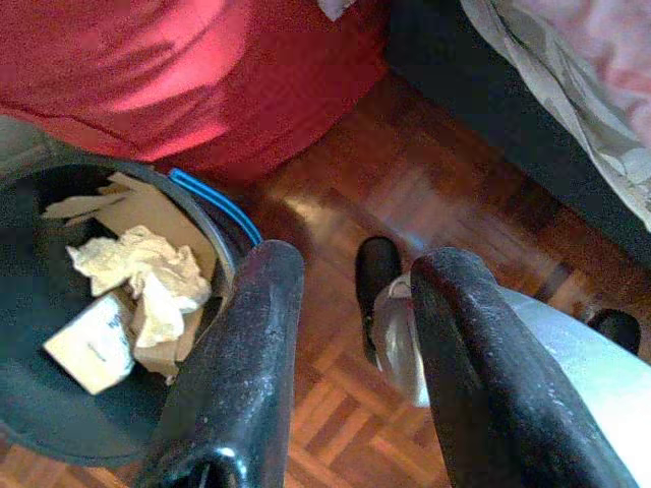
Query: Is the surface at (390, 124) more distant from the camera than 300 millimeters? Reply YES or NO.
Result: YES
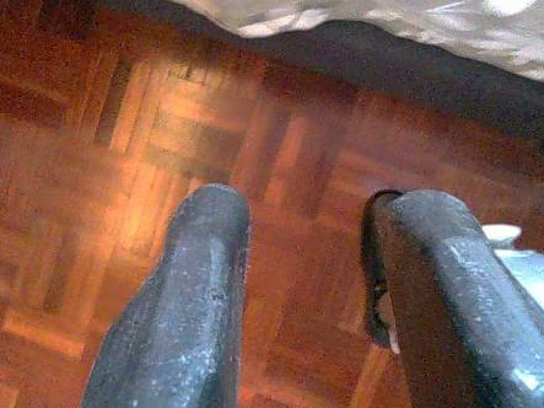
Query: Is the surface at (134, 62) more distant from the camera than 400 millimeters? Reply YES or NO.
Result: YES
